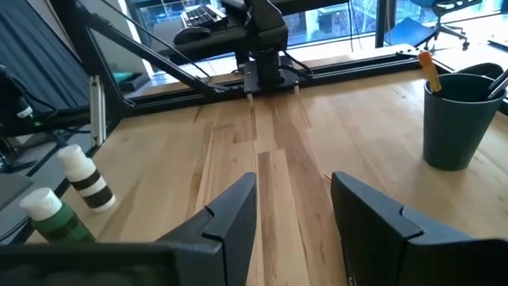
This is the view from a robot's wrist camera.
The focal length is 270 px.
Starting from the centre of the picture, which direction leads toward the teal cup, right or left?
Right
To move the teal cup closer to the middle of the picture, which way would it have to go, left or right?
Left
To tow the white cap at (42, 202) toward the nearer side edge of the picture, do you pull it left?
Yes
